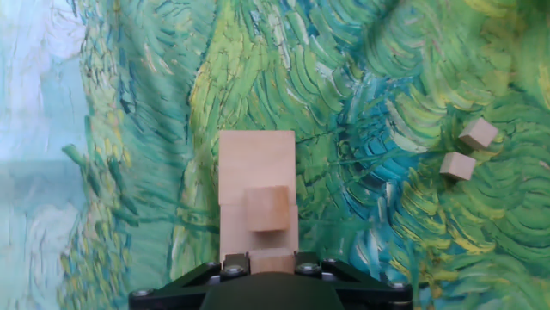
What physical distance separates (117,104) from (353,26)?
0.237 meters

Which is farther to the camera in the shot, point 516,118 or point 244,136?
point 516,118

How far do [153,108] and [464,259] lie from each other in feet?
1.050

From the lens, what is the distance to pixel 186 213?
358 mm

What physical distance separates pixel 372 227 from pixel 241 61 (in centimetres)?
19.9

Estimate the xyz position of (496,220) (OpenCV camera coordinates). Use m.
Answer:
(0.202, 0.063, 0.360)

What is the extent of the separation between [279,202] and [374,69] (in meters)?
0.177

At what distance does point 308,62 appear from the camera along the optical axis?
372mm

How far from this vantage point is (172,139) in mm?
364

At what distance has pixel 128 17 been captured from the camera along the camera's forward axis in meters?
0.373

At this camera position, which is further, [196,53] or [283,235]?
[196,53]

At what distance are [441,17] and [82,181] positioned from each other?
1.226 ft

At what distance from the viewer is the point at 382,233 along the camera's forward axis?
358 mm

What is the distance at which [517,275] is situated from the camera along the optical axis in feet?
1.167

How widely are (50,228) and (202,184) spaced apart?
0.475 ft

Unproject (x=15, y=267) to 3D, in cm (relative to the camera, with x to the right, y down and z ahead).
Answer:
(-24.0, 10.6, 35.6)

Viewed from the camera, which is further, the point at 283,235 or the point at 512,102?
the point at 512,102

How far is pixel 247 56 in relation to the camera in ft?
1.226

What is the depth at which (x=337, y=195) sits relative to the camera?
0.362 m

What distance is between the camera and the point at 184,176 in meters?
0.361

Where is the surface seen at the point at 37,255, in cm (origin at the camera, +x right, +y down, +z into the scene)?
(-22.0, 9.5, 35.7)
